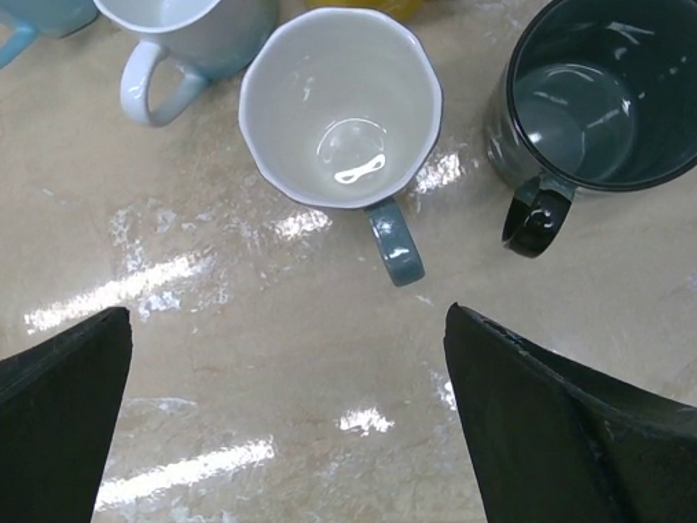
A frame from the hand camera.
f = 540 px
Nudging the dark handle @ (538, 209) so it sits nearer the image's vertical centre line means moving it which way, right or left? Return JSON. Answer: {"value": "left"}
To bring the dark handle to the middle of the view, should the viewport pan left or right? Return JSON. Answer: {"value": "right"}
